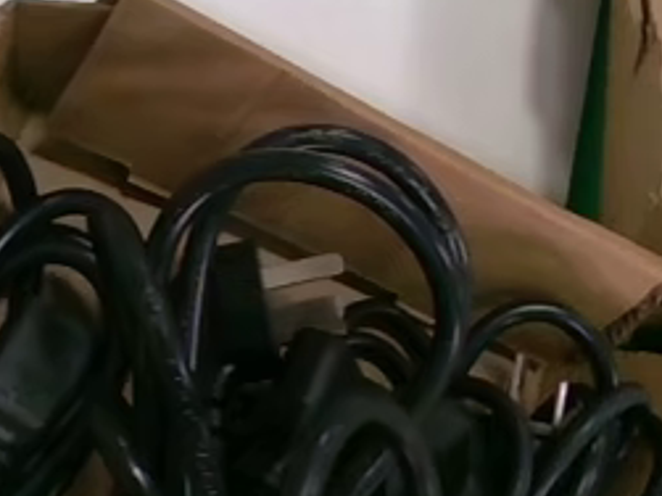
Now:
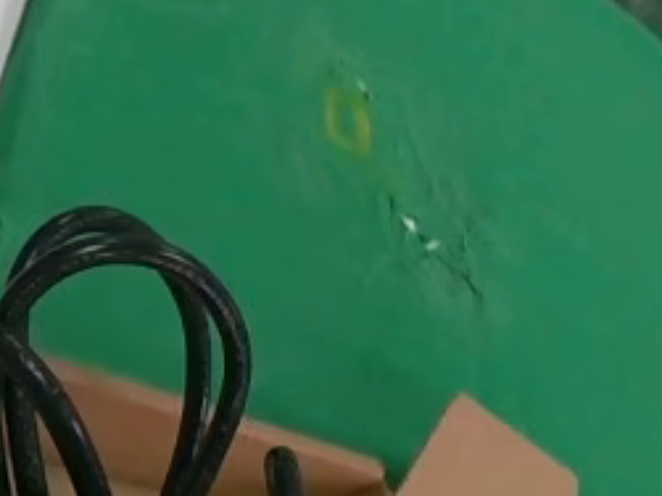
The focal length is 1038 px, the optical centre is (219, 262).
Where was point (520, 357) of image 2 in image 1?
out of view
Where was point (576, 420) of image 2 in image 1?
out of view
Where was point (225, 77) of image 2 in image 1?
out of view
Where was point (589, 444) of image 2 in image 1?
out of view
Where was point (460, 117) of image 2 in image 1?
out of view
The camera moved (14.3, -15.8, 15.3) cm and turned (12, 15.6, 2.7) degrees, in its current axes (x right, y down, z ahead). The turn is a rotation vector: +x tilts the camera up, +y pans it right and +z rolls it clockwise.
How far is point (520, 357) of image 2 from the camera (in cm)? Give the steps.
Match in image 1: out of view, so can't triangulate
Depth ≈ 54.0 cm
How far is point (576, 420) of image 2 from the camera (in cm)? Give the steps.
Match in image 1: out of view, so can't triangulate
Depth ≈ 54.8 cm
